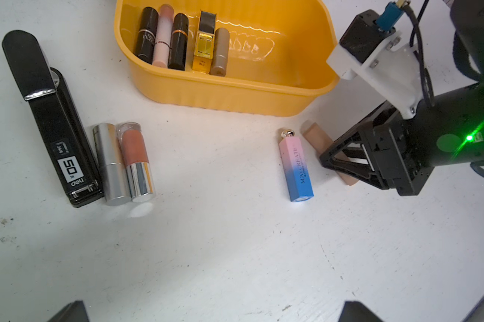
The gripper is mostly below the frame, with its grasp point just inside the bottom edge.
(1) Is the peach lipstick near (x=315, y=136) at a distance of less than 40 centimeters from the tips of the gripper fingers?
Solution: Yep.
(2) How far past the fingertips, in the pointing direction, is the black stapler?
Solution: 14.8 centimeters.
(3) how far ahead along the gripper direction is the silver tube
Solution: 15.2 centimeters.
(4) what's the side-to-side gap from the fingers to the pink-to-blue lipstick near (x=295, y=163)
Solution: Right by 8.3 centimeters.
(5) Is the fingertip distance to the orange-yellow storage box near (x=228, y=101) shorter than 11 centimeters?
Solution: Nope.
(6) After going 30 centimeters forward, am I still short of the pink-to-blue lipstick near (x=295, y=163)?
Solution: Nope.
(7) Up or down relative to the camera picture to get the arm pointing at the black stapler?
Solution: Up.
(8) What side-to-side motion aligns the claw with the silver tube?
Solution: Left by 10.5 centimeters.
